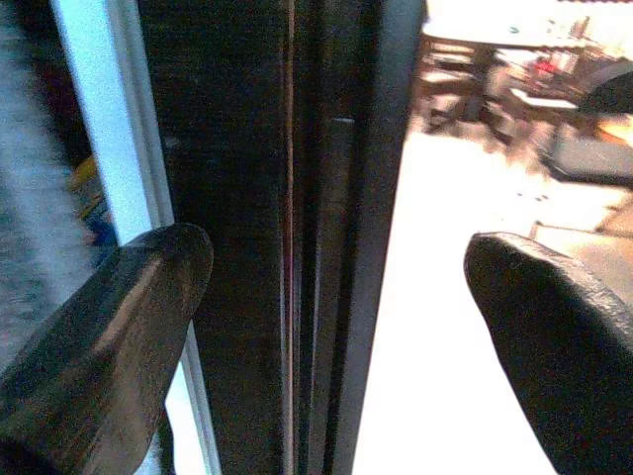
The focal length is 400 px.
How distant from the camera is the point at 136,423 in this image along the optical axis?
0.209 feet

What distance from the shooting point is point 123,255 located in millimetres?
73

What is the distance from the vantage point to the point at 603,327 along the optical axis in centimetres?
6.0

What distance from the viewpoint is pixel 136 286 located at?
0.065 meters

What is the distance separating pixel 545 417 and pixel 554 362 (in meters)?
0.012

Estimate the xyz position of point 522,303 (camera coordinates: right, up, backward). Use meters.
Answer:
(0.040, -0.013, -0.077)

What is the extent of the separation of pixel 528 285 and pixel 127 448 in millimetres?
74

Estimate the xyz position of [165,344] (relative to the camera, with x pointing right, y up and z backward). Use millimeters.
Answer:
(-27, -20, -72)

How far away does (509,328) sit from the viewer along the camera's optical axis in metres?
0.082

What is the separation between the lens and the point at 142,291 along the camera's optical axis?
0.065 meters

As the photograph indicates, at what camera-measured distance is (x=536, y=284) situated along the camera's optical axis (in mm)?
72

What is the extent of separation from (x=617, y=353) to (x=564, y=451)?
1.9cm

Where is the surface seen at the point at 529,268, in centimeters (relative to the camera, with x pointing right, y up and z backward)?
(4.0, -0.7, -7.5)

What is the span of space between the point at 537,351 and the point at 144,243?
0.249 ft

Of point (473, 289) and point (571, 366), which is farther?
point (473, 289)

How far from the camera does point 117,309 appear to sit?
6.1 cm

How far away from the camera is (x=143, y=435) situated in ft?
0.218
